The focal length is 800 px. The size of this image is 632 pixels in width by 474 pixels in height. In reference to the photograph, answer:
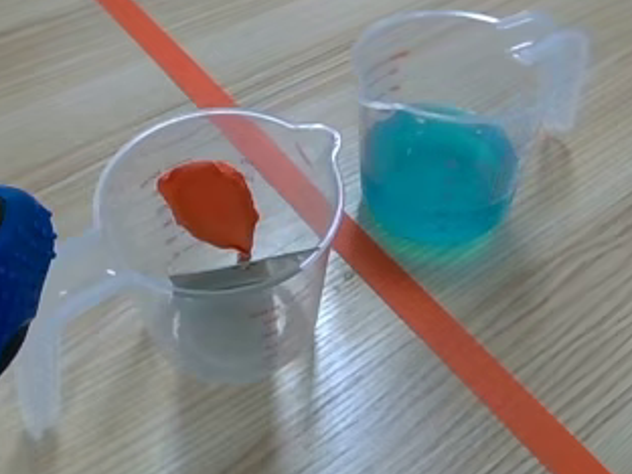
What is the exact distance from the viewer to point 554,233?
16.10 inches

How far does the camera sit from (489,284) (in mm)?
387

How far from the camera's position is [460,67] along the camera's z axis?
0.399m

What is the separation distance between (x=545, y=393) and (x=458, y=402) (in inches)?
1.53

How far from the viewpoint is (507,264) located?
39.5 cm

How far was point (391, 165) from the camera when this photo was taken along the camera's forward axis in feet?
1.216

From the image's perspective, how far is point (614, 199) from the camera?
0.427m

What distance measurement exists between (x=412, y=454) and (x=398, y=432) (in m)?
0.011

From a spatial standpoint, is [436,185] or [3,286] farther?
[436,185]

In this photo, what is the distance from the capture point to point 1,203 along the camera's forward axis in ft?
0.308

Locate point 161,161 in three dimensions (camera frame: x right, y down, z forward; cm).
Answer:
(-6.4, -3.2, 32.9)

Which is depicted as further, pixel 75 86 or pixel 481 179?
pixel 75 86

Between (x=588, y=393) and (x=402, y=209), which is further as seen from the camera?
(x=402, y=209)

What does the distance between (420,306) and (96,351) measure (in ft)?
0.487

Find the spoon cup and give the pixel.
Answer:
[223, 244]

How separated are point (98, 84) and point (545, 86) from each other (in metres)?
0.256

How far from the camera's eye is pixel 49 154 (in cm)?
42.9

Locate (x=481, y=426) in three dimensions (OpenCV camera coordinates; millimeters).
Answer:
(69, 79, 339)
